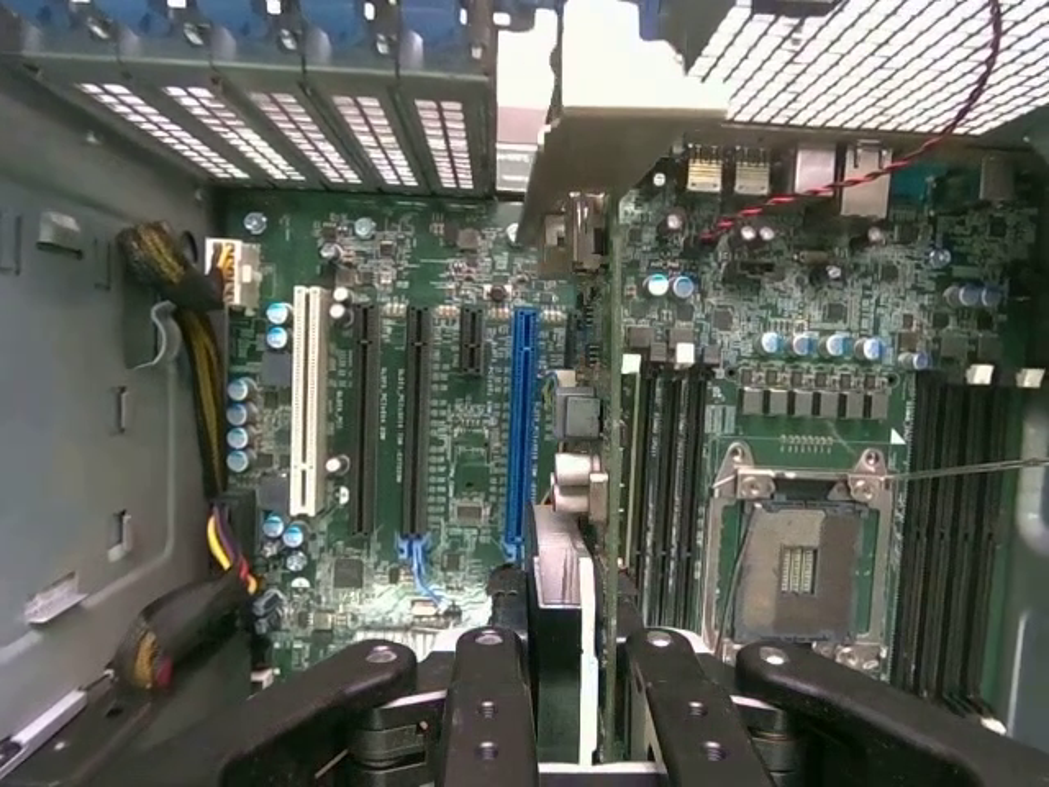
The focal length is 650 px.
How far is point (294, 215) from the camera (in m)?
0.247
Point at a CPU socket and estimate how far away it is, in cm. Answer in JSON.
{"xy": [799, 566], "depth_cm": 26.3}
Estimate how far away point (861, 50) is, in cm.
15.7
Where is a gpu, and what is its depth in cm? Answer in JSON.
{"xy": [563, 600], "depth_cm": 11.7}
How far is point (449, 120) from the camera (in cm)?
16.9
